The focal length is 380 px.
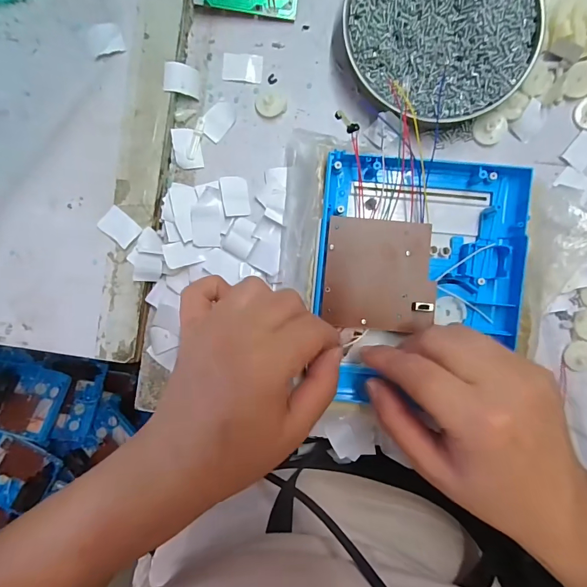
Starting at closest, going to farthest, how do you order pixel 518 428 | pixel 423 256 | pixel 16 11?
1. pixel 518 428
2. pixel 423 256
3. pixel 16 11

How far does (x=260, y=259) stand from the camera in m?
0.29

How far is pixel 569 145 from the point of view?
11.31 inches

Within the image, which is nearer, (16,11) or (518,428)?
(518,428)

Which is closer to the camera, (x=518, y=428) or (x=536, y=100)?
(x=518, y=428)

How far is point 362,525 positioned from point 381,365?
167 mm

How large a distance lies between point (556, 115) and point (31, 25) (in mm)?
395

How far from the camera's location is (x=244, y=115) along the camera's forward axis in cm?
28.9

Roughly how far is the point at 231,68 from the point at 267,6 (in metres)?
0.05

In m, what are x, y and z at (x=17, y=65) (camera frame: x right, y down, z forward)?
(-0.202, -0.167, 0.278)

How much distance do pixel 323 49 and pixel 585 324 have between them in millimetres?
286

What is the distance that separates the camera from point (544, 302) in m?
0.28

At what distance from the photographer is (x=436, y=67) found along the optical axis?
267 millimetres

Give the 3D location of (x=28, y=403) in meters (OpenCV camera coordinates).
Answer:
(-0.540, 0.224, 0.778)

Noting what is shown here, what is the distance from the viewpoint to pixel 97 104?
0.912 feet

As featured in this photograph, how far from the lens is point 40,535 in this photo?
0.21 m

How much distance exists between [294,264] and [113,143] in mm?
160

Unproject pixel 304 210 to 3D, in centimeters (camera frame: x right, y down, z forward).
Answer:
(0.7, -5.7, 26.4)

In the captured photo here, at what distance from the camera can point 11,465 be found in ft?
2.61

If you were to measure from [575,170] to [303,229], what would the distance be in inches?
8.38

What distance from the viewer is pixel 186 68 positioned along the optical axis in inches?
11.08

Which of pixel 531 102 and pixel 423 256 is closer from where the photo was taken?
pixel 423 256

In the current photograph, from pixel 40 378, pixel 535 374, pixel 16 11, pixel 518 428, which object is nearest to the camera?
pixel 518 428
